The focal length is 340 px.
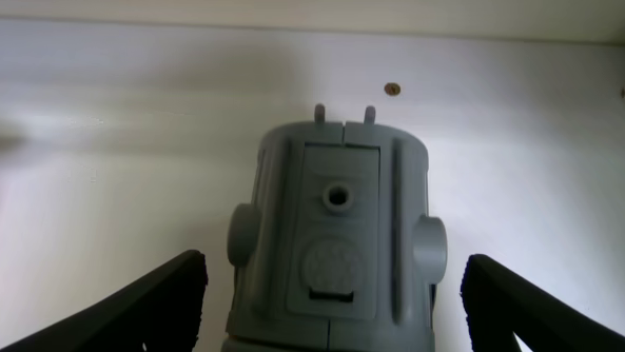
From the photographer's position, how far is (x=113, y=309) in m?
0.068

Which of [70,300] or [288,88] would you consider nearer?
[70,300]

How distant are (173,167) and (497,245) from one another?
0.137 metres

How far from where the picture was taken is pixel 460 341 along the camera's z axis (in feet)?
0.387

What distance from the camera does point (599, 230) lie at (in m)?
0.131

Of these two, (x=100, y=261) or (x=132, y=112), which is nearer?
(x=100, y=261)

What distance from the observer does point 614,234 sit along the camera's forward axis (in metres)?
0.130

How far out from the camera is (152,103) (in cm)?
16.4

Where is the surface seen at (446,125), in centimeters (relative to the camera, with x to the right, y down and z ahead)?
(6.0, -2.3, 15.3)

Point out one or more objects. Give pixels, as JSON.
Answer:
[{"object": "grey robot toy", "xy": [332, 192]}]

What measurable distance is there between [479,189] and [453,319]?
0.053 m

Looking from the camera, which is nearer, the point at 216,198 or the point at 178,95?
the point at 216,198

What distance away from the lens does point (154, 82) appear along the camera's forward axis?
169 mm

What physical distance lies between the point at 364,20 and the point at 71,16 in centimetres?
15.9

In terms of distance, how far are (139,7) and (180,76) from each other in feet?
0.146

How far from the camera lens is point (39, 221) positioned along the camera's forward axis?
14.2 cm

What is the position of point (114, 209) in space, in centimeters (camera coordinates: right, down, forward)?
(-8.3, 1.4, 14.3)

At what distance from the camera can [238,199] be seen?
142 millimetres
